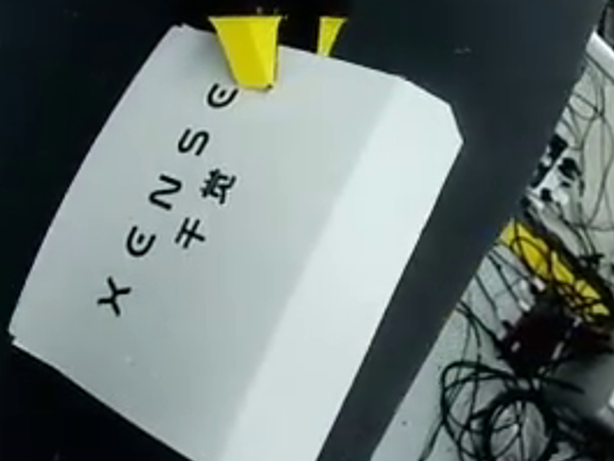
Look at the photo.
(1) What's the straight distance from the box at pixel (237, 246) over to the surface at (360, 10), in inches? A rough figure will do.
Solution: 9 in.
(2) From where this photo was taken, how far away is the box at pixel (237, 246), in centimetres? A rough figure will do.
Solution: 20 cm.
